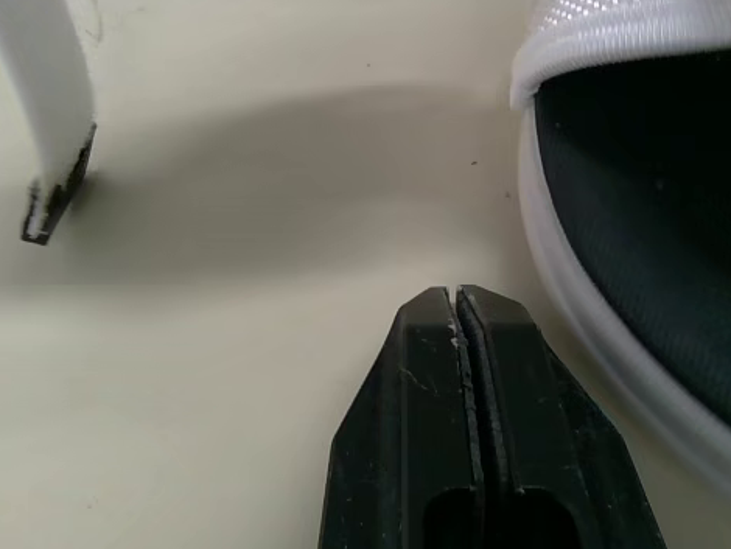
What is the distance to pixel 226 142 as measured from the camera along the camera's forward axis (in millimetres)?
128

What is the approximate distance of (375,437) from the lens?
6.4 centimetres

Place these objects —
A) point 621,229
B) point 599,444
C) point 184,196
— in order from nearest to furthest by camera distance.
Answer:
point 599,444 < point 621,229 < point 184,196

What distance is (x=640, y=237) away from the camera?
8.3 cm

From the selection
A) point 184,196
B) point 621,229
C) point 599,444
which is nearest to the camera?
point 599,444

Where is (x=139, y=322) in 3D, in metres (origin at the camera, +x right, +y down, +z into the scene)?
(-0.039, 0.008, 0.108)

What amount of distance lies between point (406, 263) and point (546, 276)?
0.024m

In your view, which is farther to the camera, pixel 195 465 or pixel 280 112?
pixel 280 112

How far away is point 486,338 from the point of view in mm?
73

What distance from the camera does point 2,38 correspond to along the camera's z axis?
87 millimetres

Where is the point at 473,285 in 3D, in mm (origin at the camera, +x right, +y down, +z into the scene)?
(16, 2, 90)

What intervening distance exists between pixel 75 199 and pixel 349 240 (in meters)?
0.057

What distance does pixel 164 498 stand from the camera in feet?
0.300

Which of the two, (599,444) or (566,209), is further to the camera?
(566,209)

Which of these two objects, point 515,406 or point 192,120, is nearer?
point 515,406

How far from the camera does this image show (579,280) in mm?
86

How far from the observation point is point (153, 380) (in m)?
0.102

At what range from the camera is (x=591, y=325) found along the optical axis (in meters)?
0.086

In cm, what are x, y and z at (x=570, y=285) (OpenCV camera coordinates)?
(3.0, 0.2, 8.9)

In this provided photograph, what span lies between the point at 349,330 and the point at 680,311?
5.0 centimetres

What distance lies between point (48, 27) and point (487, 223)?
0.076 meters

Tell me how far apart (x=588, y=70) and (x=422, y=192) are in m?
0.035

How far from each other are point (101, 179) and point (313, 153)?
0.043m
